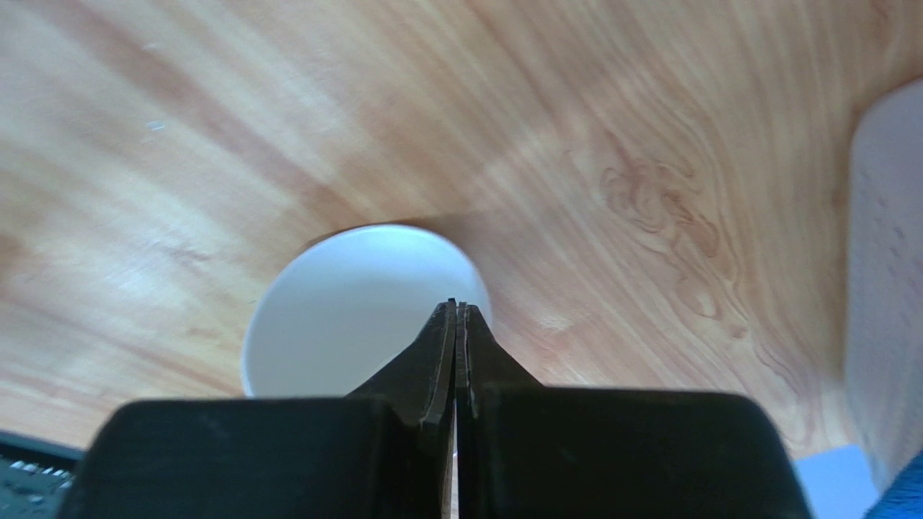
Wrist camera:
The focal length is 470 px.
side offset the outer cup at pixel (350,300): Left: 0.05 metres
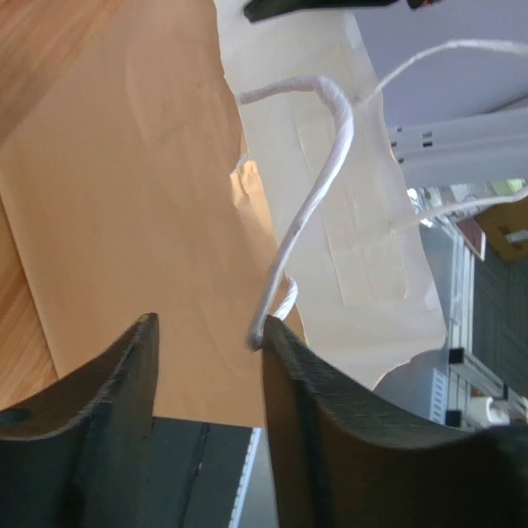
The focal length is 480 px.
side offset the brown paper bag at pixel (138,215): Left: 0.04 metres
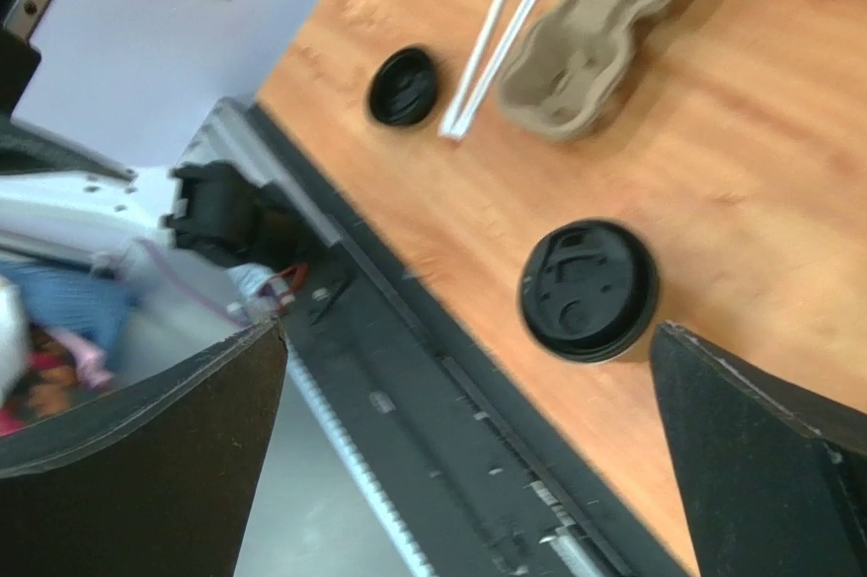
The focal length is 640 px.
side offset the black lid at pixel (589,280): Right: 0.07 metres
